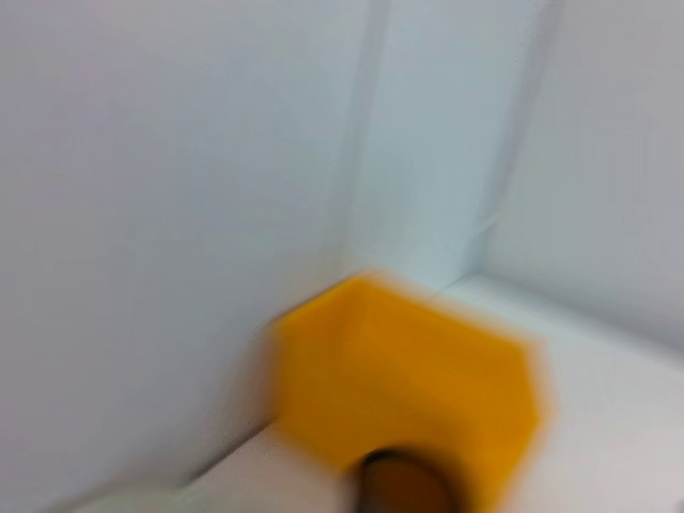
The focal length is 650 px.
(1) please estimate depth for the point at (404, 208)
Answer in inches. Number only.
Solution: 25.4
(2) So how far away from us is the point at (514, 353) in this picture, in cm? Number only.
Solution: 59.3
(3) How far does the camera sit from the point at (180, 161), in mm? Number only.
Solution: 388
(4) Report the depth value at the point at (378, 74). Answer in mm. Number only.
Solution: 504
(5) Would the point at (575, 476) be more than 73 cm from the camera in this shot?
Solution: No.
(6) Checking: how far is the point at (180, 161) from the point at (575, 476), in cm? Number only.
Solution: 43.4
